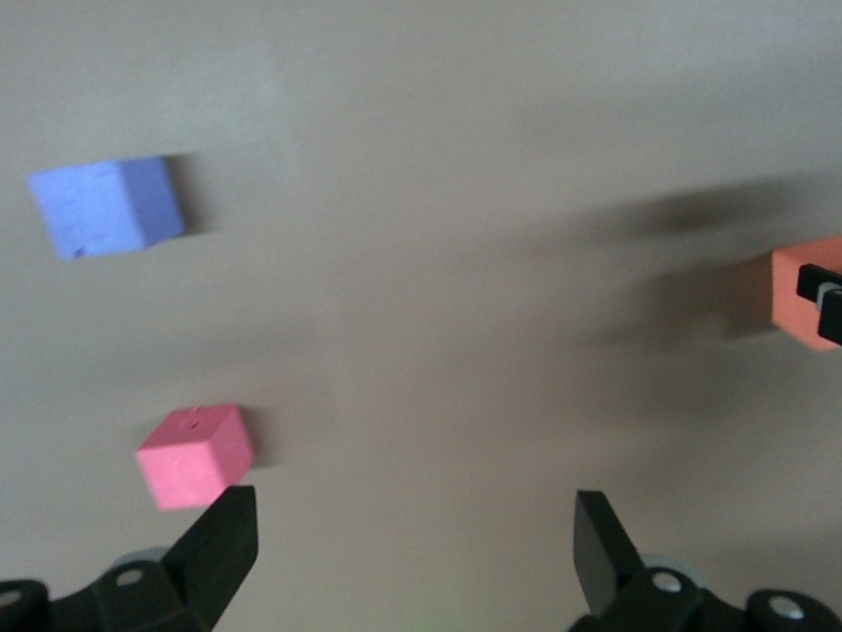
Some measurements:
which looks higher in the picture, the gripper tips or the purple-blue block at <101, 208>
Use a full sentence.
In the picture, the purple-blue block at <101, 208> appears higher than the gripper tips.
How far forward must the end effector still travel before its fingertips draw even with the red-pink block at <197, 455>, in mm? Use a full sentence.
The remaining forward travel before the fingers are even with the red-pink block at <197, 455> is 254 mm.
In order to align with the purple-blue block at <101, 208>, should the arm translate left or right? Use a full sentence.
To center on the purple-blue block at <101, 208>, the arm must translate left.
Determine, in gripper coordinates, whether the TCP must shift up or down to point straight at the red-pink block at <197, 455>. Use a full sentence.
To aim directly at the red-pink block at <197, 455>, the end effector must shift, in its own frame, down.
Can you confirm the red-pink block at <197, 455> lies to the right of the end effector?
no
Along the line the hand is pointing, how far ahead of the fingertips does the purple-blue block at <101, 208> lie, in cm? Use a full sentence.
In the gripper's forward direction, the gap from the tips to the purple-blue block at <101, 208> measures 20.2 cm.
